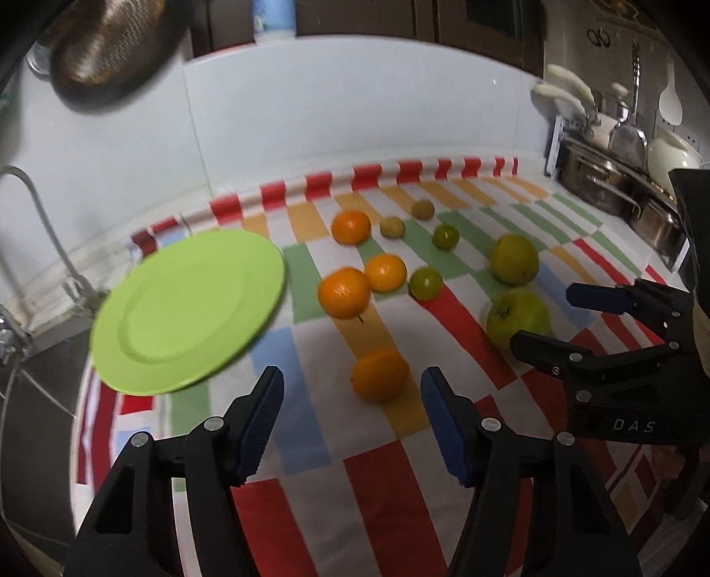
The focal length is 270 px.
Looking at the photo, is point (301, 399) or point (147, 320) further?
point (147, 320)

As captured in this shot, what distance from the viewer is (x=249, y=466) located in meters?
0.07

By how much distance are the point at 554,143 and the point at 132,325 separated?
0.82m

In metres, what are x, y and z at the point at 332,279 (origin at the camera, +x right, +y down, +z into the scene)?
(-0.014, -0.016, 0.198)

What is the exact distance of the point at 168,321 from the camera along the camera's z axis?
21.4 centimetres

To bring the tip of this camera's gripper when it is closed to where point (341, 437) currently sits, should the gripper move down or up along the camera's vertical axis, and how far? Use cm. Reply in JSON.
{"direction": "down", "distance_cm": 4.6}

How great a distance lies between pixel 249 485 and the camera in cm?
12.5

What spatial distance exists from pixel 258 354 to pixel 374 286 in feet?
0.35

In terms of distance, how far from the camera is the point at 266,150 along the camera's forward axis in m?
0.32

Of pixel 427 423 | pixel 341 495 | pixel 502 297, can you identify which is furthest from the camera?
pixel 502 297

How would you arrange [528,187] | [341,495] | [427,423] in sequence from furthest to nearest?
[528,187]
[427,423]
[341,495]

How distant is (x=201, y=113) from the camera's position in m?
0.25

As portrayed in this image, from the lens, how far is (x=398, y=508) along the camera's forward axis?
0.378 feet

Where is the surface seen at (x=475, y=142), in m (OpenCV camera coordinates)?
(0.235, -0.301, 0.414)

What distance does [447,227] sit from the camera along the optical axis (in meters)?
0.26

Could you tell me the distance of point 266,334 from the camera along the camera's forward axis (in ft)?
0.68

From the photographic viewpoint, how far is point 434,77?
30.9 centimetres

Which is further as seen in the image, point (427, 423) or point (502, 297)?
point (502, 297)

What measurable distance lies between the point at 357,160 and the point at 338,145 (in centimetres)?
3.8

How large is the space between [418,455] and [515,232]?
29.8 centimetres

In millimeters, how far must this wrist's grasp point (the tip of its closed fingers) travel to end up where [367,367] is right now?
26

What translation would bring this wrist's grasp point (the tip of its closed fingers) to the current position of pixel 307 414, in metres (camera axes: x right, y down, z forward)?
(-0.027, 0.036, 0.029)

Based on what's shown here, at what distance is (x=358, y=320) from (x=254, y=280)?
103mm

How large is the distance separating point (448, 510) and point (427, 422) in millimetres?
58

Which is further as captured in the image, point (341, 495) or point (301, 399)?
point (301, 399)

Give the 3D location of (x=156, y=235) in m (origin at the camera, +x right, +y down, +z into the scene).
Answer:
(-0.283, -0.096, 0.313)

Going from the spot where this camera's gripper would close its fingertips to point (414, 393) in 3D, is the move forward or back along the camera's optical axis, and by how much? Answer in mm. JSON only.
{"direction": "forward", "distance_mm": 36}
